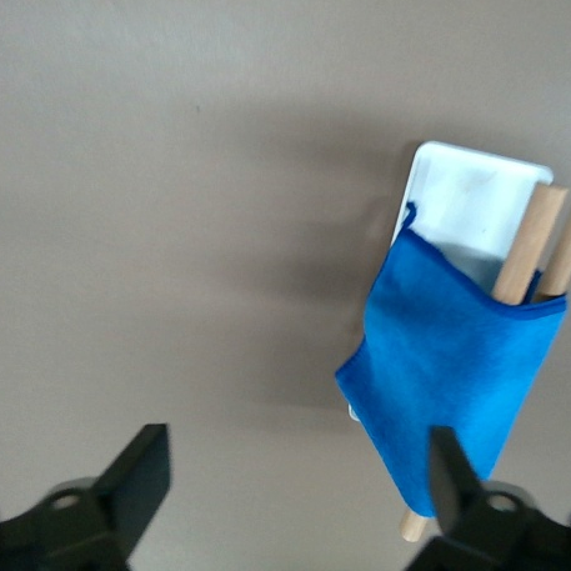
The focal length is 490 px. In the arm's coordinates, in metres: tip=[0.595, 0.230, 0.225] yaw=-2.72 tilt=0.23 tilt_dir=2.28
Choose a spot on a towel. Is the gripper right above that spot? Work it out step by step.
Towel: at (451, 357)
Going straight down, the gripper lands at: (295, 267)
Error right in the picture: about 0.090 m
Error up in the picture: about -0.024 m
Picture right, in the arm's axes = (cos(yaw), sin(yaw)) = (cos(-2.72), sin(-2.72)) = (-0.912, -0.409)
Picture up, in the arm's axes = (-sin(yaw), cos(yaw)) = (0.409, -0.912)
Move = error right * picture right + error up * picture up = 0.090 * (-0.912, -0.409) + (-0.024) * (0.409, -0.912) = (-0.092, -0.015) m
Target = tip + move = (0.595, 0.230) + (-0.092, -0.015) = (0.503, 0.215) m
Distance to move = sqrt((-0.092)^2 + (-0.015)^2) = 0.093 m
Lined up (within 0.02 m)? 0.093 >= 0.02, so no
